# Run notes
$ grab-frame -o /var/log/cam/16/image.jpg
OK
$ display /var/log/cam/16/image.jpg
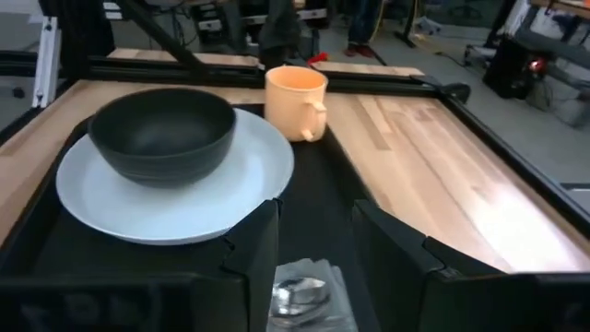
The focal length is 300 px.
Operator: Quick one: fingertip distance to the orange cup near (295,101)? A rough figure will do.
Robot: 31 cm
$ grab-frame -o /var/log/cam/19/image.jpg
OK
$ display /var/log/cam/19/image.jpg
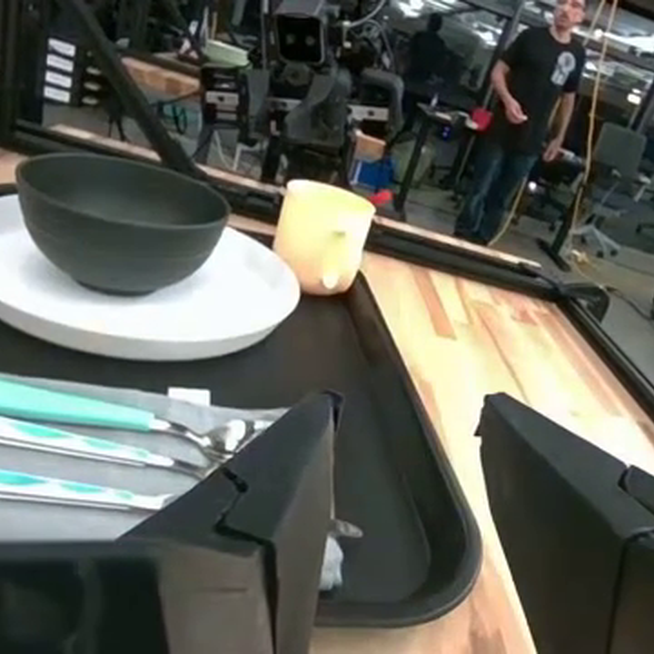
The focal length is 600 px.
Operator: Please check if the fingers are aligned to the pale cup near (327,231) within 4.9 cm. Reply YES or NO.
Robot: NO
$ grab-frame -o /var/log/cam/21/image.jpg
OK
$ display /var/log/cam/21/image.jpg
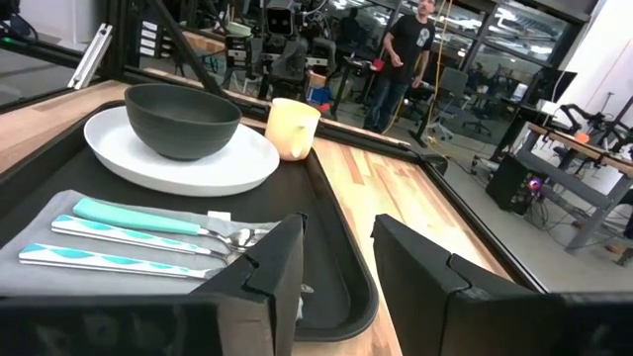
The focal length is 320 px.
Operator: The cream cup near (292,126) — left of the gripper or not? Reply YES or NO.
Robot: YES
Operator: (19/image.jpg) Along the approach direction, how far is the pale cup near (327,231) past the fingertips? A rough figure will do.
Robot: 43 cm
